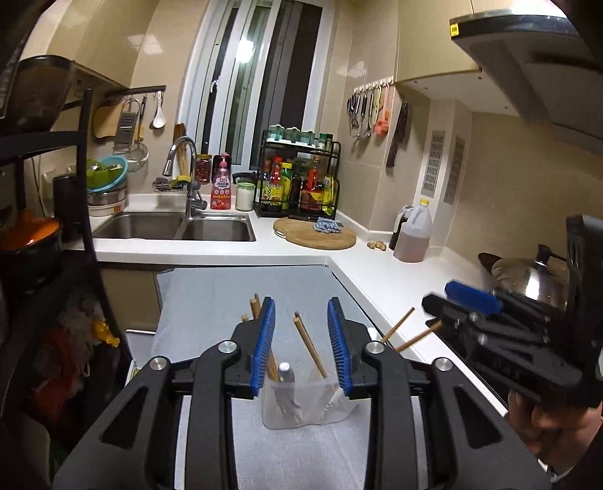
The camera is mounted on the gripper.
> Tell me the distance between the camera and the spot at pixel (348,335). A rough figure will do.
0.09 metres
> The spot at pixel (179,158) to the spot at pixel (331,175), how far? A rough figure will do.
0.81 metres
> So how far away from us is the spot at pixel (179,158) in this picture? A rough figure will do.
1.03 metres
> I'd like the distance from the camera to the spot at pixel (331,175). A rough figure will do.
1.19 metres
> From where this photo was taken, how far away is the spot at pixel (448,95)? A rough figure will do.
0.65 metres
